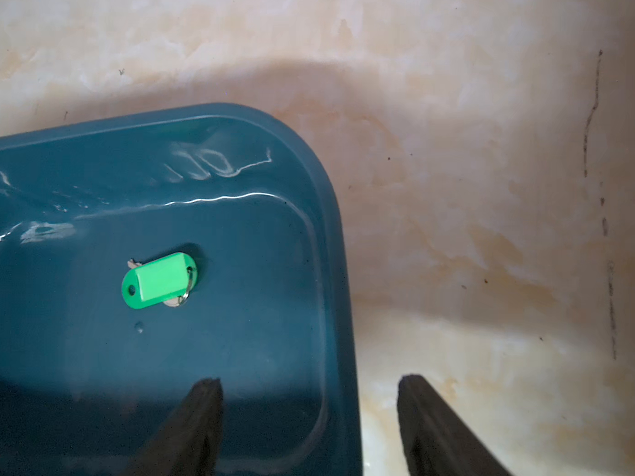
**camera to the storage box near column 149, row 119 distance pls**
The storage box near column 149, row 119 sits about 117 mm away.

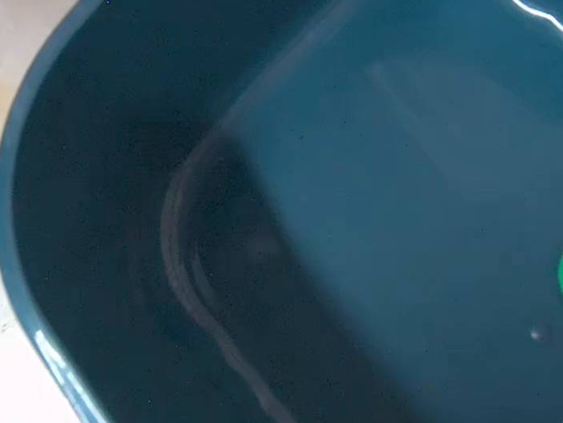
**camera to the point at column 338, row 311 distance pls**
The point at column 338, row 311 sits about 160 mm away.

